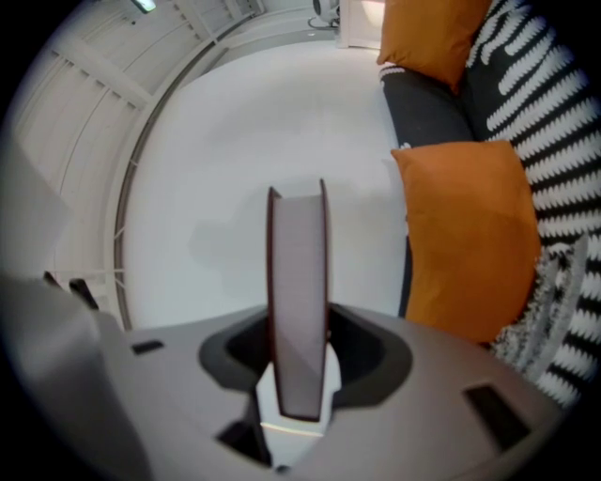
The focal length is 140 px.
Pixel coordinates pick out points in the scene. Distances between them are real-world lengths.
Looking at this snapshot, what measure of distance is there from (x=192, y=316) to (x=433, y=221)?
99.1cm

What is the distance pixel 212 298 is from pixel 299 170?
0.65 m

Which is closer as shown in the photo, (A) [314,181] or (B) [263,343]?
(B) [263,343]

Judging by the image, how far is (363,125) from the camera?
460 mm

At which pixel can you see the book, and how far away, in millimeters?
[300, 283], 85 millimeters

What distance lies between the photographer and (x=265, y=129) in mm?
535

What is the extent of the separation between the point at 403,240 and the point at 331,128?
19.92 inches

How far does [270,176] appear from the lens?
51.3 centimetres

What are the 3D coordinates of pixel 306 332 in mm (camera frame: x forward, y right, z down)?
(82, 2, 61)

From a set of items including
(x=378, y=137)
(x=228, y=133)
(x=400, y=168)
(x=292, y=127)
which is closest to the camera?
(x=400, y=168)

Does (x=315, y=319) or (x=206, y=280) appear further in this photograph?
(x=206, y=280)

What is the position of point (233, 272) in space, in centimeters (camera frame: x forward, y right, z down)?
(52.1, -27.7, 13.6)

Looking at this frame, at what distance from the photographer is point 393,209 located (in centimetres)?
42.9

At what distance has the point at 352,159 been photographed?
1.517ft

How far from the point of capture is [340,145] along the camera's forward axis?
1.551ft

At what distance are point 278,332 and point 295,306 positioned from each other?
2.3 centimetres

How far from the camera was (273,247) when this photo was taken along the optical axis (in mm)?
92

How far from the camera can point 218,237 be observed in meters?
0.54
